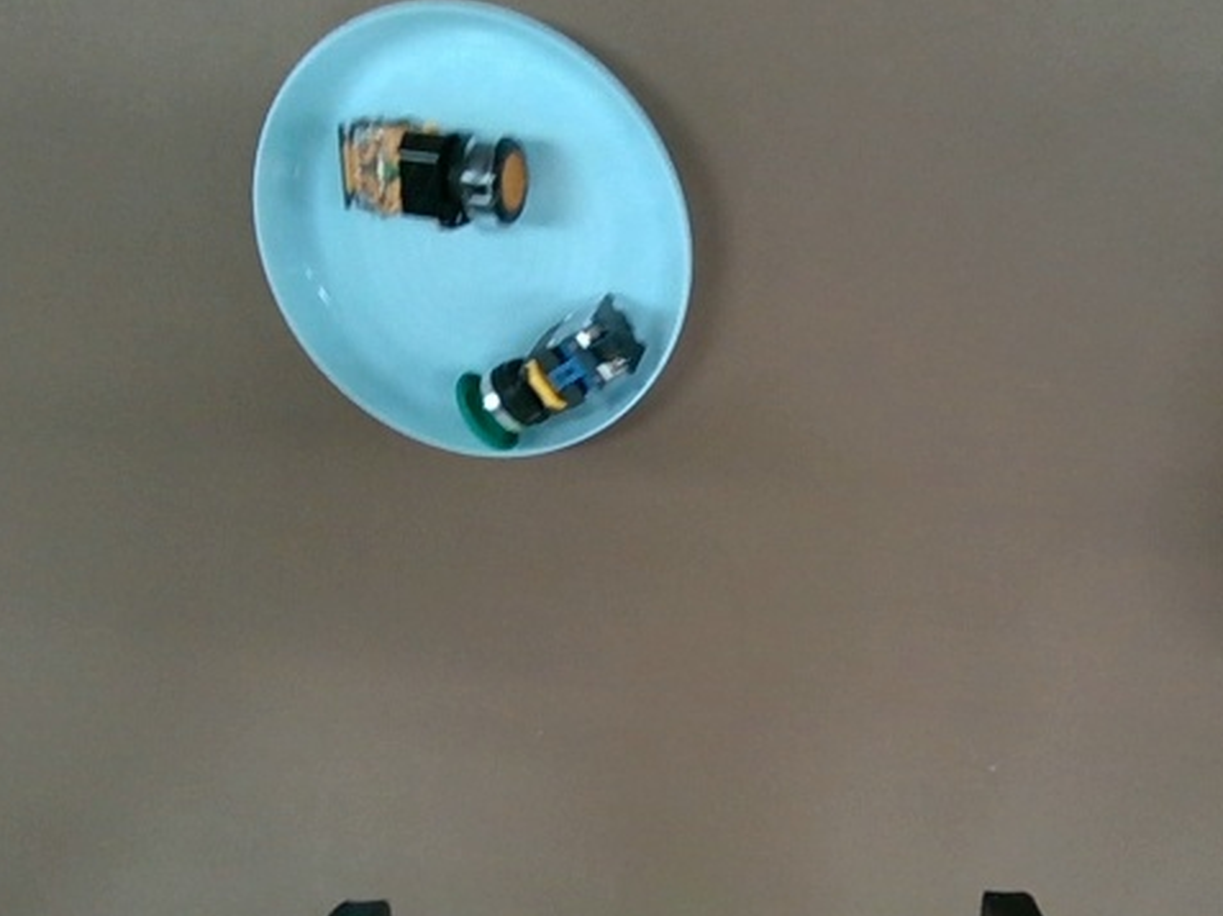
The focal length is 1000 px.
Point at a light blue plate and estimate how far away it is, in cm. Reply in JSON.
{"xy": [365, 298], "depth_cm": 43.9}
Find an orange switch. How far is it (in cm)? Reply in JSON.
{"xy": [442, 175], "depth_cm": 38.4}
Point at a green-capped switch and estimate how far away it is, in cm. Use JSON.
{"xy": [552, 381], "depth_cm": 41.5}
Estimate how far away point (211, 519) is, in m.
0.506
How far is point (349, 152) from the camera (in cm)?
38.6
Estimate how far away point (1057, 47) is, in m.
0.374
